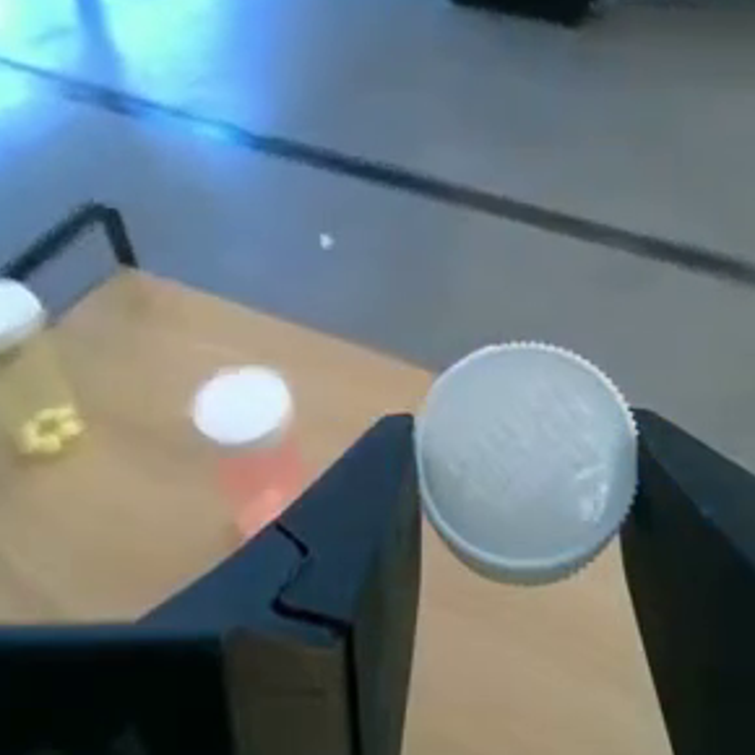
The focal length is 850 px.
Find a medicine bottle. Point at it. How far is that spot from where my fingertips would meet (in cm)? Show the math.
Where the fingertips would meet: at (527, 446), depth ≈ 10.9 cm
Medicine bottle: at (527, 462), depth ≈ 9.6 cm
Ahead = object depth − fingertip depth = 9.6 − 10.9 = -1.3 cm
Right of the fingertips ≈ -0.1 cm
Down from the fingertips ≈ 0.0 cm
Distance = √(ahead² + right² + down²) = √((-1.3)² + (-0.1)² + 0.0²) = 1.3 cm
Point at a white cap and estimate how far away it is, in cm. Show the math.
Location: (527, 516)
Edge pixels: (524, 342), (524, 584)
Span in pixels = 584 − 342 = 242 px
Actual span ≈ 2.8 cm
Distance from the camera = focal length × actual span ÷ span in pixels = 850 × 2.8 ÷ 242 = 9.8 cm
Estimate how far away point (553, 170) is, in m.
2.129
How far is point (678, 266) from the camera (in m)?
1.855
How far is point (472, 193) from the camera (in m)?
2.065
